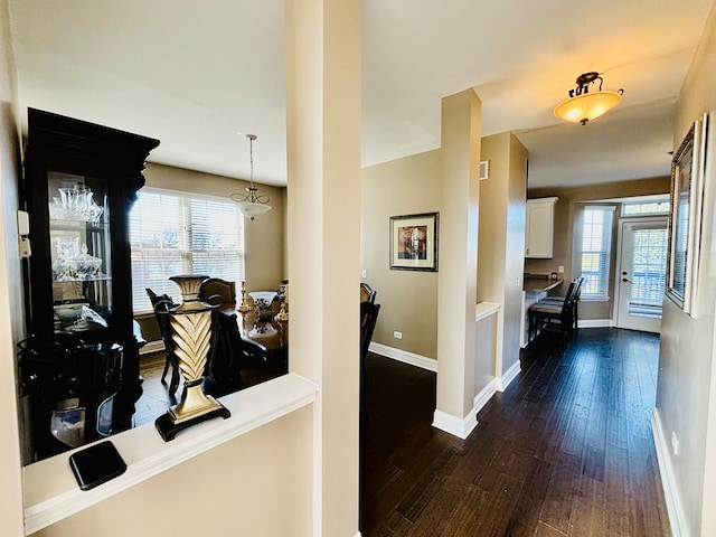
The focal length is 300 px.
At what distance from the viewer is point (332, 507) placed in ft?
4.37

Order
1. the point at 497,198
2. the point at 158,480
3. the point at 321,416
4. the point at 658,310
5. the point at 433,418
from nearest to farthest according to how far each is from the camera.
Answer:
the point at 158,480 → the point at 321,416 → the point at 433,418 → the point at 497,198 → the point at 658,310

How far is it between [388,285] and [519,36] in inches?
119

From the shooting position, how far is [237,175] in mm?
4980

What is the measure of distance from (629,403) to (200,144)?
210 inches

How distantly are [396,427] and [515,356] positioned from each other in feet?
6.34

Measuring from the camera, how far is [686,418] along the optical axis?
159 centimetres

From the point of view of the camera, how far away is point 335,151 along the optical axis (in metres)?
1.23

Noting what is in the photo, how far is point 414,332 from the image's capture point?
398cm

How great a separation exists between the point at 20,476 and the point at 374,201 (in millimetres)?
4168

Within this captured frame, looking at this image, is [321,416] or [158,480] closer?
[158,480]

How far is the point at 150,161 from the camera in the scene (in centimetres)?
417

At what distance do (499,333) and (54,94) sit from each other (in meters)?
4.53

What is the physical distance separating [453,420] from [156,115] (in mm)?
3782

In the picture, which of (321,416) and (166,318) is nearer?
(166,318)

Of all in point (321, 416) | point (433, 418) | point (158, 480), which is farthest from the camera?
point (433, 418)

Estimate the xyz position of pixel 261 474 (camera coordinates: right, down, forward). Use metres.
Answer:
(-0.37, 0.78, 1.14)

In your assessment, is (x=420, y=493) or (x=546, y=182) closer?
(x=420, y=493)

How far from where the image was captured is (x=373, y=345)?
4488 millimetres

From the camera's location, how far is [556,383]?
341 cm

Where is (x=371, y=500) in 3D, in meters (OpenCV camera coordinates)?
(0.08, 1.39, 1.81)

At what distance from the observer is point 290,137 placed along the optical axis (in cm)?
132

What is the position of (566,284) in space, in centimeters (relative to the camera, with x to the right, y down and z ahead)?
(409, 32, 593)
